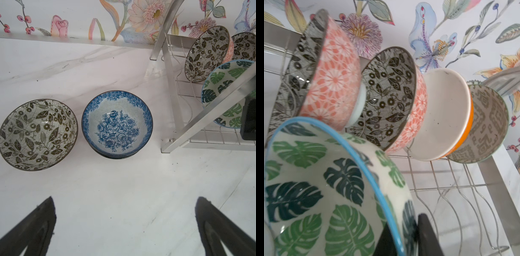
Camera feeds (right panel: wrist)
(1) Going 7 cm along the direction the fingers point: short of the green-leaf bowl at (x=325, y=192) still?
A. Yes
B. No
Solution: B
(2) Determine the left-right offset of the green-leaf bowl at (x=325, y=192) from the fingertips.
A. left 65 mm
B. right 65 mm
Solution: A
